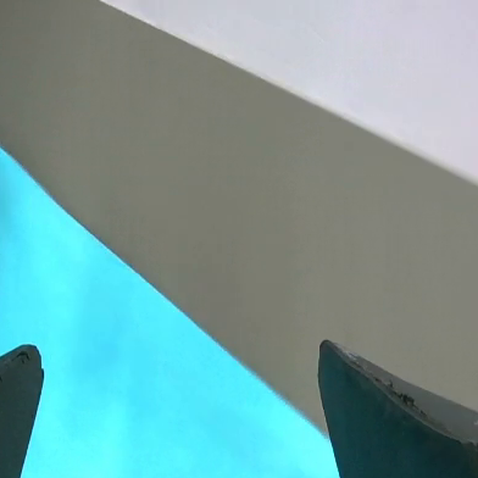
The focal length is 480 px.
How far is the turquoise cloth seen at (172, 472) from the end of the gripper fingers?
A) 3.9 inches
B) 1.8 inches
C) 8.4 inches
C)
